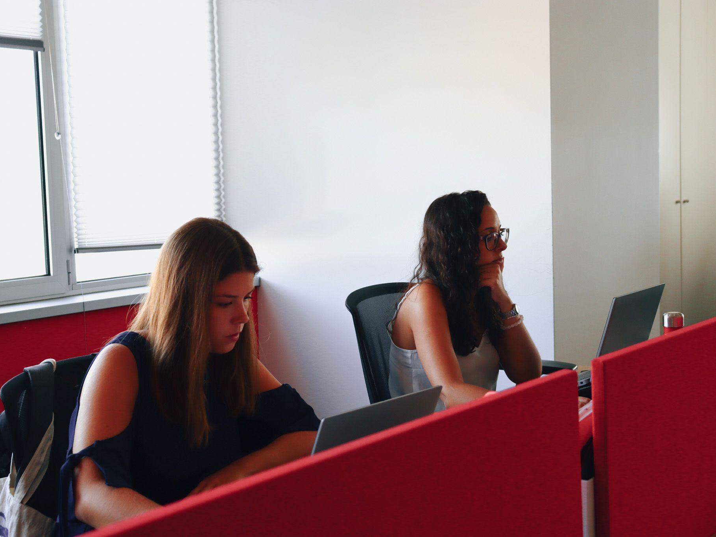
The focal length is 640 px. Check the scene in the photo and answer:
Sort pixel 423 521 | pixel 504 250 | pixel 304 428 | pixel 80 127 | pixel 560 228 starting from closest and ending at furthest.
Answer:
pixel 423 521 → pixel 304 428 → pixel 504 250 → pixel 560 228 → pixel 80 127

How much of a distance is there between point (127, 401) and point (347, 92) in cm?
211

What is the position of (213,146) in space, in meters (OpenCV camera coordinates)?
(-0.77, -0.65, 3.40)

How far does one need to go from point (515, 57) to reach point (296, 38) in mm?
1206

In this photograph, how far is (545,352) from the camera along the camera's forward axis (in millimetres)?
2464

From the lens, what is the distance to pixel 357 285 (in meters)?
3.03

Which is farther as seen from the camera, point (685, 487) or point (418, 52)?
point (418, 52)

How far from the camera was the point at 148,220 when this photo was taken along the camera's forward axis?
318 centimetres

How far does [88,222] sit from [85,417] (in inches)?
80.2

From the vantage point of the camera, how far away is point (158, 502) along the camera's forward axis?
126 cm

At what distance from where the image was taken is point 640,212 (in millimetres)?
2958

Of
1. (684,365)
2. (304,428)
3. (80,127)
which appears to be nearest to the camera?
(684,365)

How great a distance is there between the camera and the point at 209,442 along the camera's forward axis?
1382 mm

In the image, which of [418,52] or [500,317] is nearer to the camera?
[500,317]

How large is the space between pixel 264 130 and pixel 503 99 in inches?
53.0

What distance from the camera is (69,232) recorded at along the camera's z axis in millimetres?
2923

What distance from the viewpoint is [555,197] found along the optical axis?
2389 millimetres

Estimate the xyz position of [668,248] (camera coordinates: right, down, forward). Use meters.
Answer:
(1.60, -0.10, 3.32)

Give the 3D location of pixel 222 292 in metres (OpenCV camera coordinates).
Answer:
(-0.28, 0.05, 1.32)

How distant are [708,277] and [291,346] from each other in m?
2.44

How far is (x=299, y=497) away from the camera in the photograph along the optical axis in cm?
60

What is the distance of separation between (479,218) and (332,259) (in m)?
1.30
